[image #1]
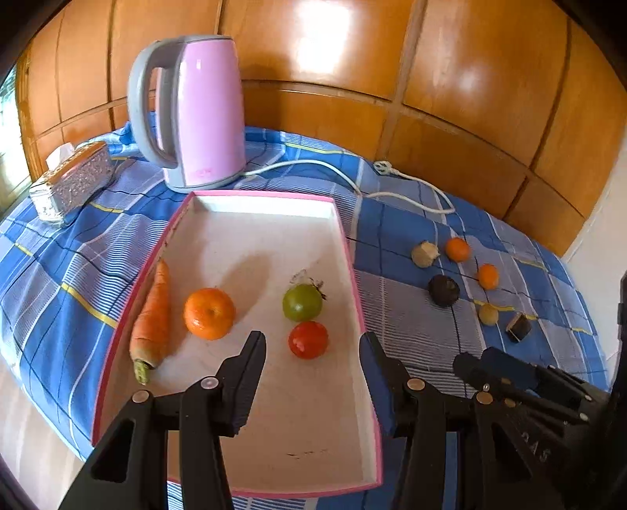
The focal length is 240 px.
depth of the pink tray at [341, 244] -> The pink tray at [341, 244] sits about 9.4 in away.
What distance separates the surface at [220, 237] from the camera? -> About 10.3 in from the camera.
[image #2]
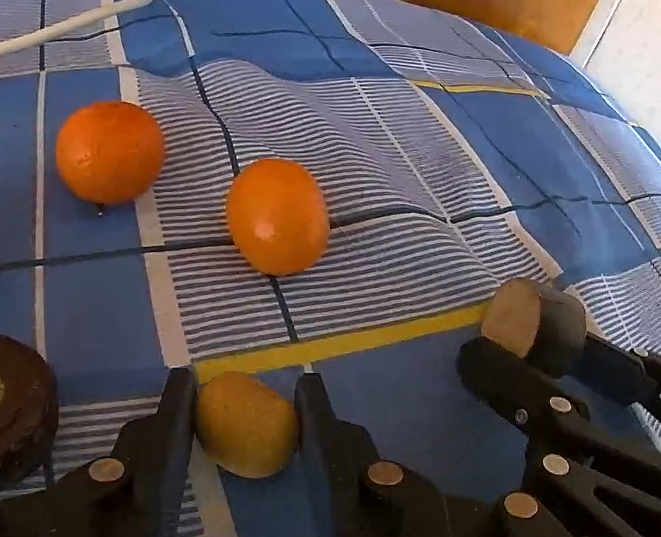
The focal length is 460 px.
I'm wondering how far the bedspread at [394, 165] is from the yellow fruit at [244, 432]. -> Somewhere around 5.9 in.
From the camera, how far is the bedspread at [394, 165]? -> 8.4 in from the camera.
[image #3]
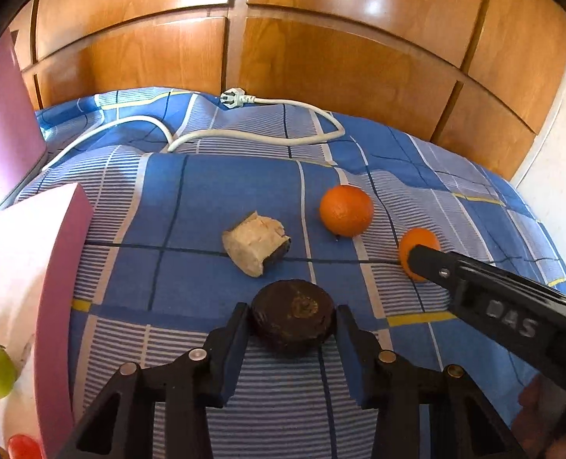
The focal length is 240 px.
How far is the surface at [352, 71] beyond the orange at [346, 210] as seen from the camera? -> 5.6 in.
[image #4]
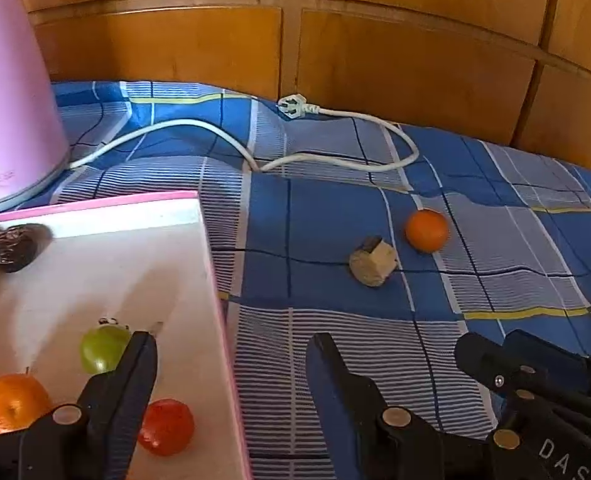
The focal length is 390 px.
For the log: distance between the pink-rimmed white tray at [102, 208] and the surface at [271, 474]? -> I get 8.9 in.
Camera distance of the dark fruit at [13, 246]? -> It's 9.2 in away.
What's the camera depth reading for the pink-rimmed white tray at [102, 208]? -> 10.7 in.
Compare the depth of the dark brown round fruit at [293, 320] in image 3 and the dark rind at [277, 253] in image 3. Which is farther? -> Farther: the dark rind
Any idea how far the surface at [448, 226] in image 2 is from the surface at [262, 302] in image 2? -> It's about 3.8 in.
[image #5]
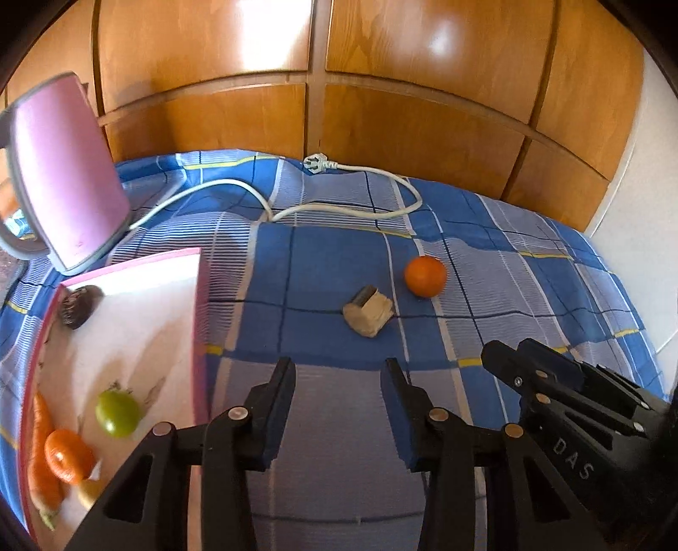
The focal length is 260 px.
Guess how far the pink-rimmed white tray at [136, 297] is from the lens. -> I'd say 7.4 in.
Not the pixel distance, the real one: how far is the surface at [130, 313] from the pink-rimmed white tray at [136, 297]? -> That's roughly 0.7 in.
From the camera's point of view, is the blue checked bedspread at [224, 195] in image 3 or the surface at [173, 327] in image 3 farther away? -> It would be the blue checked bedspread at [224, 195] in image 3.
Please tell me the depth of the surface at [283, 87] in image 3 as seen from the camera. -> I'd estimate 12.4 in.
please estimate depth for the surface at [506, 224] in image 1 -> The camera is 18.2 in from the surface at [506, 224] in image 1.
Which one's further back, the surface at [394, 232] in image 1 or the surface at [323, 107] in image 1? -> The surface at [323, 107] in image 1 is further.
